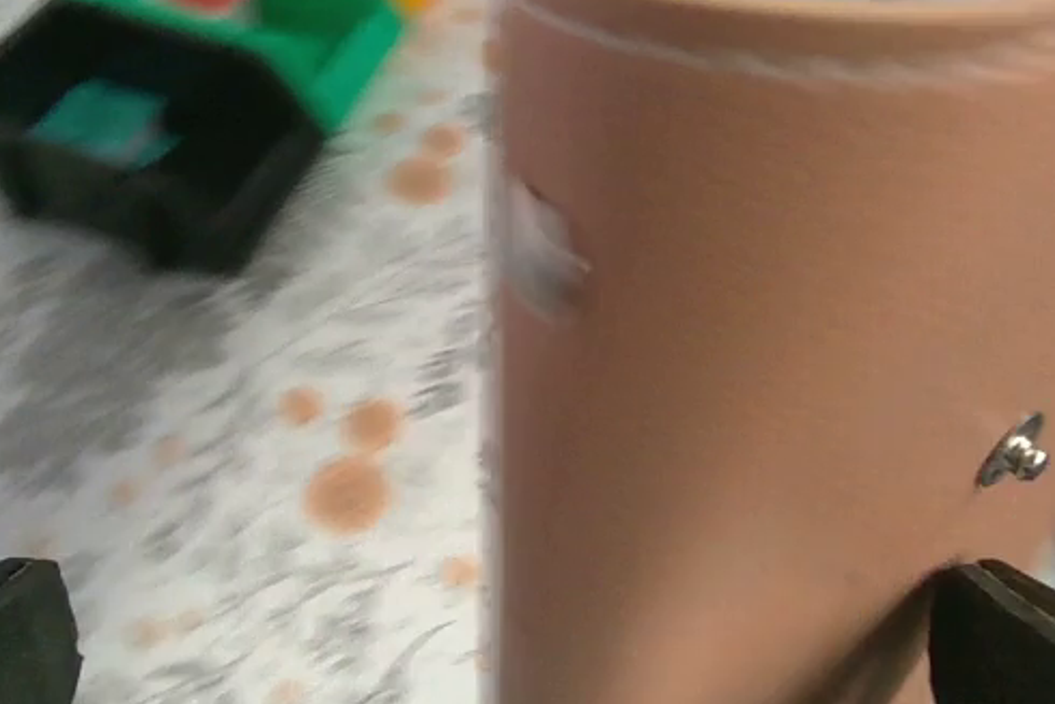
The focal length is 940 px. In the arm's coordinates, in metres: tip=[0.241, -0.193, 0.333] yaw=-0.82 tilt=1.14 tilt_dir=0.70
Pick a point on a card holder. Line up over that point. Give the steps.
Card holder: pixel (890, 196)
Spot straight below the gripper: (504, 612)
Error right in the picture ≈ 0.015 m
Error up in the picture ≈ -0.002 m
Picture right, in the arm's axes = (cos(yaw), sin(yaw)) = (cos(-0.82), sin(-0.82)) = (0.682, -0.731)
Picture up, in the arm's axes = (-sin(yaw), cos(yaw)) = (0.731, 0.682)
Move = error right × picture right + error up × picture up = 0.015 × (0.682, -0.731) + (-0.002) × (0.731, 0.682) = (0.009, -0.012) m
Goal = tip + move = (0.241, -0.193) + (0.009, -0.012) = (0.250, -0.205) m
Length of the move = √(0.009² + (-0.012)²) = 0.015 m
Lined up before moving (within 0.02 m)? 0.015 < 0.02, so yes
